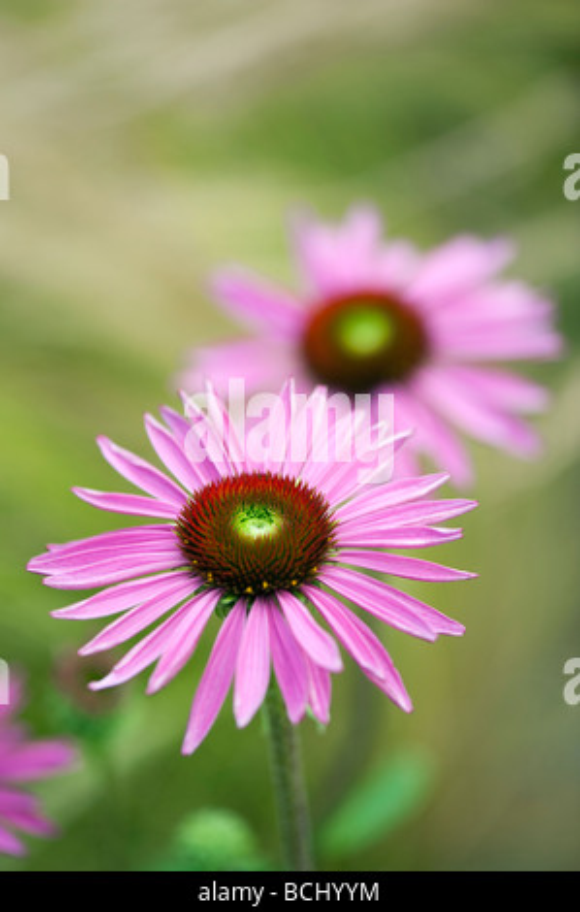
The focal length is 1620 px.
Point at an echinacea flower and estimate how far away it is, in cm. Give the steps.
Location: (258, 557)
Opposite edges: (45, 581), (460, 534)
Size in pixels = sqrt((460 - 45)^2 + (581 - 534)^2) = 418 px
Actual size: about 8.8 cm
Depth = focal length * actual size / size in pixels = 1620 * 8.8 / 418 = 34.1 cm
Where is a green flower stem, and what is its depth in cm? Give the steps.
Location: (288, 784)
Opposite edges: (272, 685), (301, 870)
Size in pixels = sqrt((301 - 272)^2 + (870 - 685)^2) = 187 px
Actual size: about 4.2 cm
Depth = focal length * actual size / size in pixels = 1620 * 4.2 / 187 = 36.4 cm
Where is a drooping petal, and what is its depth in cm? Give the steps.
Location: (216, 678)
Opposite edges: (187, 753), (243, 602)
Size in pixels = sqrt((243 - 187)^2 + (753 - 602)^2) = 161 px
Actual size: about 3.3 cm
Depth = focal length * actual size / size in pixels = 1620 * 3.3 / 161 = 33.2 cm
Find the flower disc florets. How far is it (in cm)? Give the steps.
Location: (257, 534)
Opposite edges: (179, 536), (332, 530)
Size in pixels = sqrt((332 - 179)^2 + (536 - 530)^2) = 153 px
Actual size: about 3.3 cm
Depth = focal length * actual size / size in pixels = 1620 * 3.3 / 153 = 34.9 cm
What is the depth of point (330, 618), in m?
0.334
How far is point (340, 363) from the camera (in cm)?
54.0
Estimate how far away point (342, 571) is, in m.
0.345
